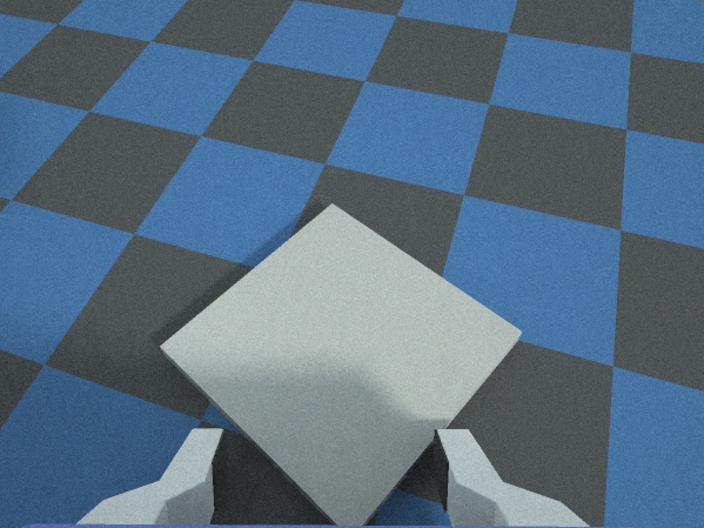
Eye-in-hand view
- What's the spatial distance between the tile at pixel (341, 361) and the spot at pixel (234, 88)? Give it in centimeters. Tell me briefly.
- About 14.0 centimetres, straight-line.
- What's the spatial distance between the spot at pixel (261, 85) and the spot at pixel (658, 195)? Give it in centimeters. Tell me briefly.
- About 16.1 centimetres, straight-line.
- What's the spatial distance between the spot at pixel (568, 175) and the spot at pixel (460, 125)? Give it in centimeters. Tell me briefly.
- About 4.6 centimetres, straight-line.
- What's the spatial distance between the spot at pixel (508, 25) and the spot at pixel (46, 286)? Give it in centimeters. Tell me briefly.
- About 23.0 centimetres, straight-line.
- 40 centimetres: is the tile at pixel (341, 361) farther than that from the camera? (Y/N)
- N
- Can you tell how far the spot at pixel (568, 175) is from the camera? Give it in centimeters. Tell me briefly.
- The spot at pixel (568, 175) sits about 21.3 centimetres away.
